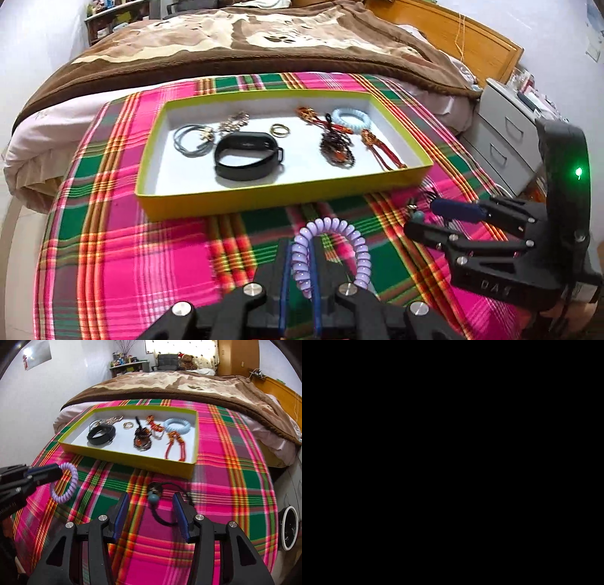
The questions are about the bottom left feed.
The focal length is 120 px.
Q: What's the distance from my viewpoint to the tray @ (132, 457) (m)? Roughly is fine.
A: 0.15
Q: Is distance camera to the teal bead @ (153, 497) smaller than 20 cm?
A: Yes
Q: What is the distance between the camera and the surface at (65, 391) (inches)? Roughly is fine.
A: 41
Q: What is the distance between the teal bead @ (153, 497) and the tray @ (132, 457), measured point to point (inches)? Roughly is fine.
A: 2
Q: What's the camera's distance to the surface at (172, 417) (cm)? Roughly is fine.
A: 24
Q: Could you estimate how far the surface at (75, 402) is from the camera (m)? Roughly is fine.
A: 0.57
